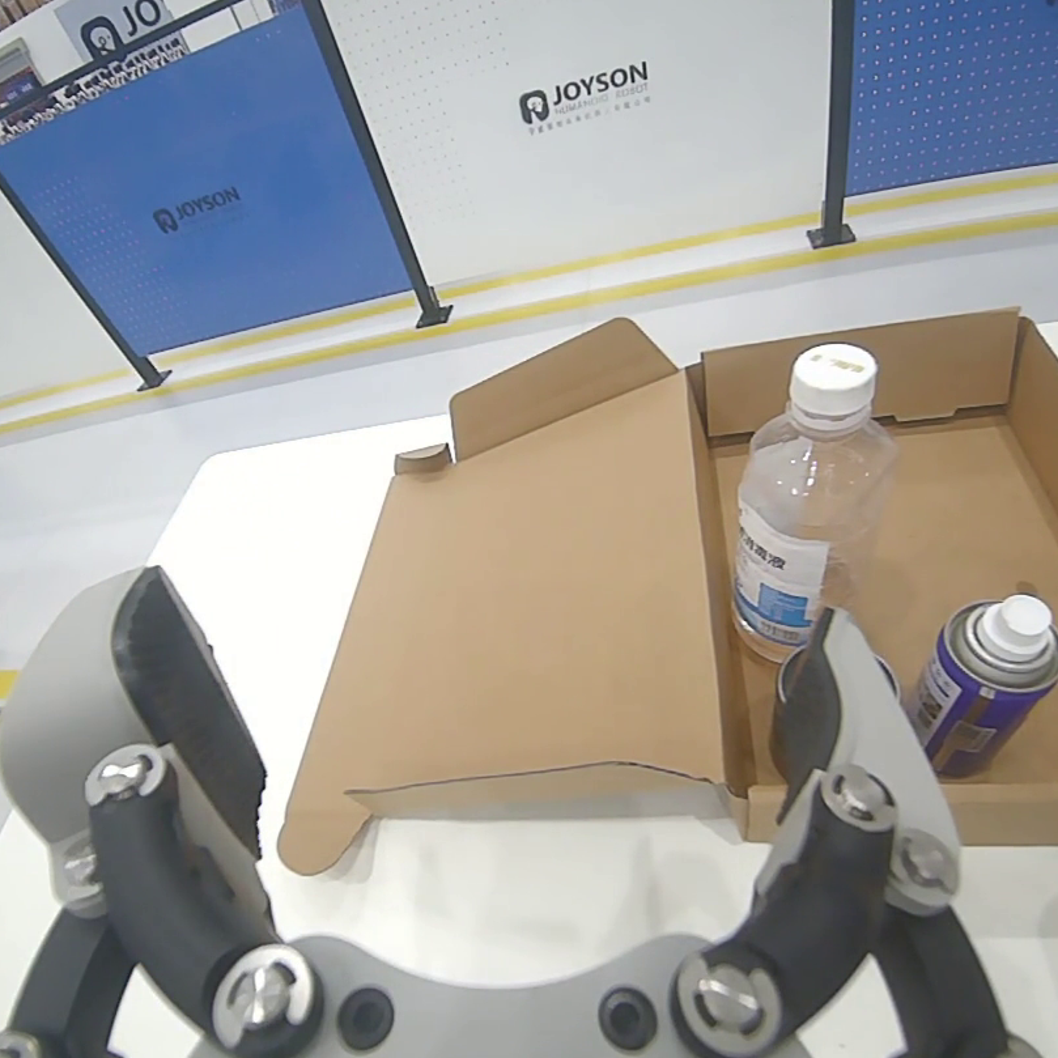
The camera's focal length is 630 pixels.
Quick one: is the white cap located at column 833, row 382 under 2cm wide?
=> No.
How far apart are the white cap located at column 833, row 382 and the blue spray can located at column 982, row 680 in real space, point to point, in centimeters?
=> 13cm
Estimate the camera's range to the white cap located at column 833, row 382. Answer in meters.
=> It's roughly 0.23m from the lens.
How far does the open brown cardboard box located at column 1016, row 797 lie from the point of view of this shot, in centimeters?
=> It's about 23cm away.
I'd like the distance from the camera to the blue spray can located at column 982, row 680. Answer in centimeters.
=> Around 24cm.
